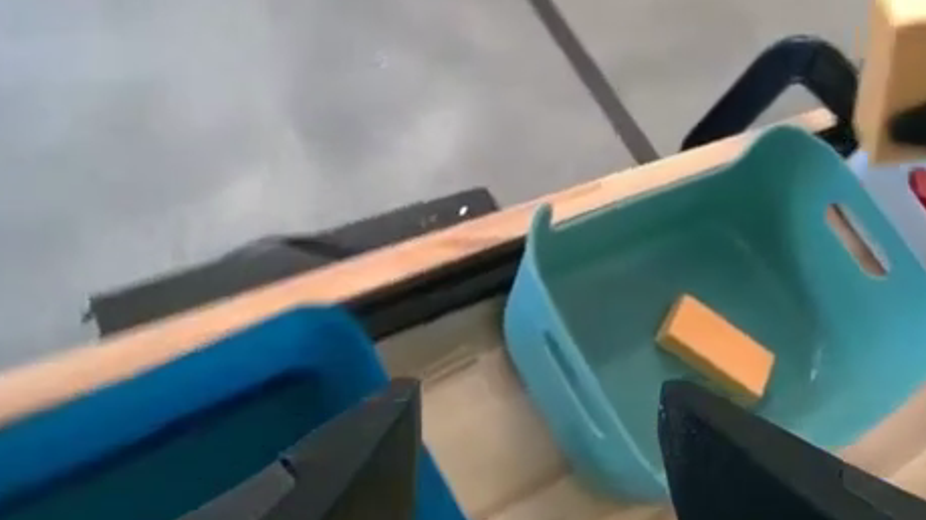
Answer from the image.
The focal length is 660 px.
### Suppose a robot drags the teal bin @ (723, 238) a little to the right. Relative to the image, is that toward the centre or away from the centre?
away from the centre

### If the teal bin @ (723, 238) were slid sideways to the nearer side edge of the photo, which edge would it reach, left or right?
right

